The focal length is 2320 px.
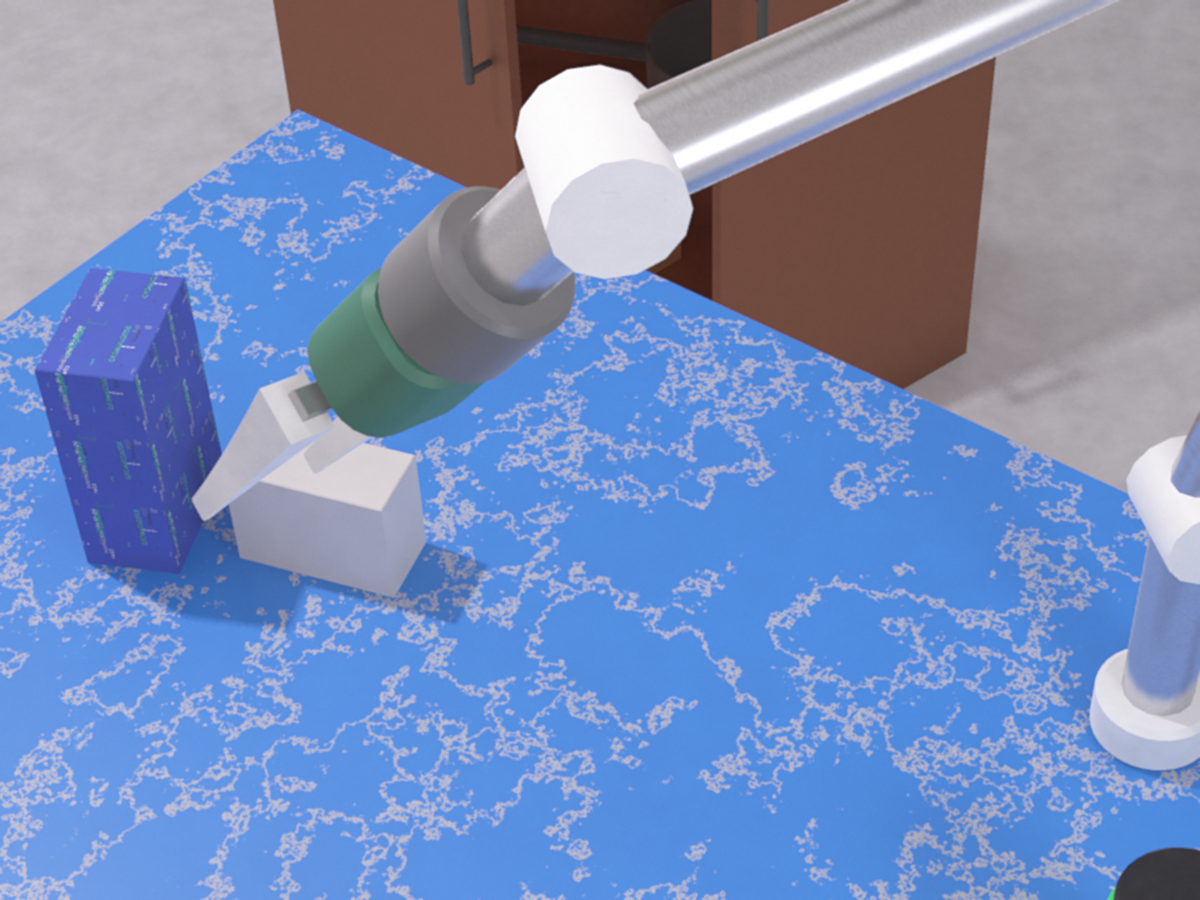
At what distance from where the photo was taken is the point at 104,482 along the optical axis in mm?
1437

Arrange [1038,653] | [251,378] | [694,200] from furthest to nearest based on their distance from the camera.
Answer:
[694,200] > [251,378] > [1038,653]

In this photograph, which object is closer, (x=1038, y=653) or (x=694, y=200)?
(x=1038, y=653)

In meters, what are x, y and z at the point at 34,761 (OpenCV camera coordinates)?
(-0.337, 0.186, 1.382)

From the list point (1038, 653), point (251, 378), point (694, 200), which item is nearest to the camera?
point (1038, 653)

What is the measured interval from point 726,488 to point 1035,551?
8.04 inches

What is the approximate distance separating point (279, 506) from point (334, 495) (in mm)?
44

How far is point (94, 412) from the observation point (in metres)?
1.394

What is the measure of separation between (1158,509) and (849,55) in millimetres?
456

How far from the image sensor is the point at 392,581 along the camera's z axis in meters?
1.456

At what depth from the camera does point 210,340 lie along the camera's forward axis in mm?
1649

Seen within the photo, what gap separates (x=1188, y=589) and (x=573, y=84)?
22.04 inches

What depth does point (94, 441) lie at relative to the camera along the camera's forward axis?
1.412 m

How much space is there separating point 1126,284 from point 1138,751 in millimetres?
1785

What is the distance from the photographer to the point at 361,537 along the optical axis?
1.434 meters

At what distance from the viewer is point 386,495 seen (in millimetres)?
1419

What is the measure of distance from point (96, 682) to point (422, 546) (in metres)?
0.222

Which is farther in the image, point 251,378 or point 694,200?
point 694,200

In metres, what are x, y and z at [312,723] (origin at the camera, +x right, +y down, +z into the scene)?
(-0.173, 0.165, 1.395)

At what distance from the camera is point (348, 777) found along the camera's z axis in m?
1.365

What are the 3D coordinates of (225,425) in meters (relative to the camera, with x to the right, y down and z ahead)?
(-0.256, -0.017, 1.585)

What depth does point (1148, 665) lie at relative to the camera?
130.8 cm
